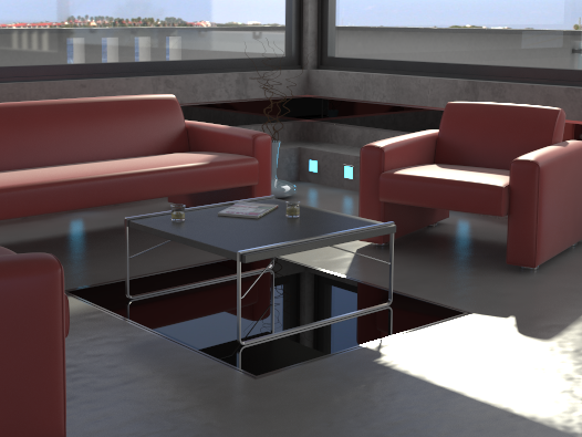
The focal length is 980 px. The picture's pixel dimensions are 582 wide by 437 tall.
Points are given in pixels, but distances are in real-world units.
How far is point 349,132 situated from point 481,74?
1454 millimetres

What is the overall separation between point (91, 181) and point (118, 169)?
0.89ft

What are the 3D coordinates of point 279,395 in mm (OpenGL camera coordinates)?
(-48, -690, -3918)

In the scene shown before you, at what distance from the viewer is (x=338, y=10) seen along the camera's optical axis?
8.97 meters

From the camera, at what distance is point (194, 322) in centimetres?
480

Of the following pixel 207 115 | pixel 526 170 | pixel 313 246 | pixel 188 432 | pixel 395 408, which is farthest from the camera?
pixel 207 115

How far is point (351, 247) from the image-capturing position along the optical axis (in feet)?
20.8

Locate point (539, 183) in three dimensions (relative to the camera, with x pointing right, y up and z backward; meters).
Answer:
(1.41, 0.21, -5.65)

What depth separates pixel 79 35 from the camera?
25.0ft

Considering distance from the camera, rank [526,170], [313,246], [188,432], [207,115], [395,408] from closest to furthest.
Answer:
[188,432], [395,408], [313,246], [526,170], [207,115]

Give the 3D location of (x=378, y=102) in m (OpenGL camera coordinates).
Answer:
(0.76, 1.01, -8.50)

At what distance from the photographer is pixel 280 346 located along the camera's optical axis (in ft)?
14.7

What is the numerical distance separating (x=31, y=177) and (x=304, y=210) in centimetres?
164

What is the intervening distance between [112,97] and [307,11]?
9.03ft

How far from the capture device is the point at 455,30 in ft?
26.3

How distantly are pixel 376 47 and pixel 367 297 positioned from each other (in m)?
3.94

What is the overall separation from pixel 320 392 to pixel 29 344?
1.24m

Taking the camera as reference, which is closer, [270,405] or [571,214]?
[270,405]

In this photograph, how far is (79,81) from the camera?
751cm

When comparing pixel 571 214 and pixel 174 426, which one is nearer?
pixel 174 426

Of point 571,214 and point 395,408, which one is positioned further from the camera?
point 571,214

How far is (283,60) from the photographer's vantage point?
901 cm

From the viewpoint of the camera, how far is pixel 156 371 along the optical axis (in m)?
4.15
